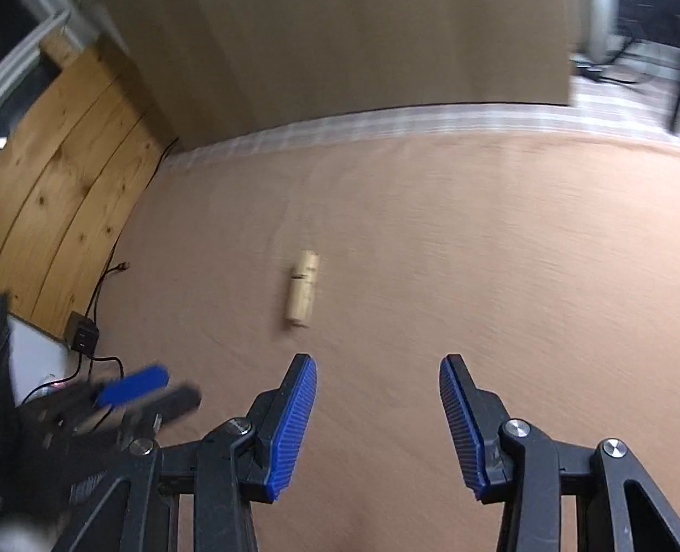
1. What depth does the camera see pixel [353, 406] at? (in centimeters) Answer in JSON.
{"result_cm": 20.9}
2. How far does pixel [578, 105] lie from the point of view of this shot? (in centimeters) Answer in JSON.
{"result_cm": 24.1}
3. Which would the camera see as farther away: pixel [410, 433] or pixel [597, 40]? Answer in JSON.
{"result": "pixel [597, 40]"}
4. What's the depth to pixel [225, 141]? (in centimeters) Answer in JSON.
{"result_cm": 45.1}
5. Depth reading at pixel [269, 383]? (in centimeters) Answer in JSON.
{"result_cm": 24.2}
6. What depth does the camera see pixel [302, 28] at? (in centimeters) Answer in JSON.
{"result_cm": 27.8}
